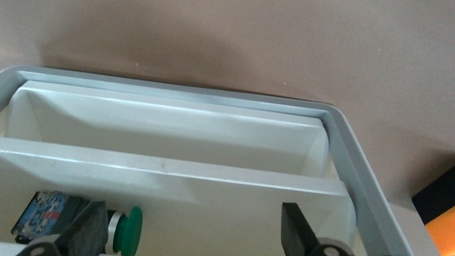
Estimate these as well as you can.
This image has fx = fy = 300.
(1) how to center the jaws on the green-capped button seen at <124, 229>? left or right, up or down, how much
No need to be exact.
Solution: 5 centimeters left, 2 centimeters down
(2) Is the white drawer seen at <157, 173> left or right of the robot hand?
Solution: left
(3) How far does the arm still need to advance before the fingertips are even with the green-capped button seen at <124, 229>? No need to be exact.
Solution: 3 centimeters
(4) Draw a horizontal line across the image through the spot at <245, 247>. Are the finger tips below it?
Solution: no
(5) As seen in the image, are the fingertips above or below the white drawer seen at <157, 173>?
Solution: below
